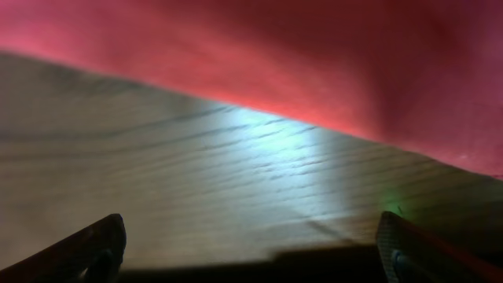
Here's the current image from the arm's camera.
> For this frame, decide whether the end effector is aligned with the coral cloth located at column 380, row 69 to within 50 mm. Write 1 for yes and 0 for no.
0
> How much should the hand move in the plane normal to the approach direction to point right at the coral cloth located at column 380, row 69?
Right: 55 mm, then up: 54 mm
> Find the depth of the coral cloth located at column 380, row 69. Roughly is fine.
About 106 mm
